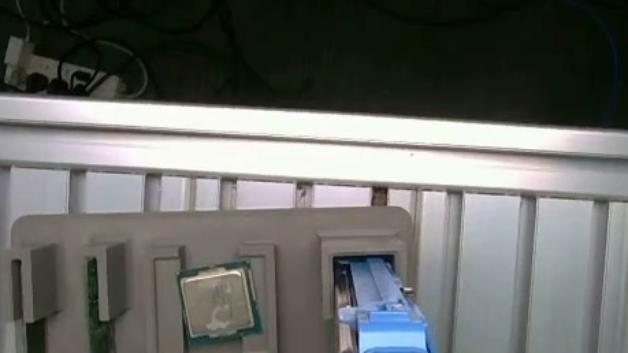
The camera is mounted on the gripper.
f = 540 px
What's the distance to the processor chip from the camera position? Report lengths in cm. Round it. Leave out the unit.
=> 27
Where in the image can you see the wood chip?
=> Not found
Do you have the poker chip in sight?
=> Nope
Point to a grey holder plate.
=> (73, 234)
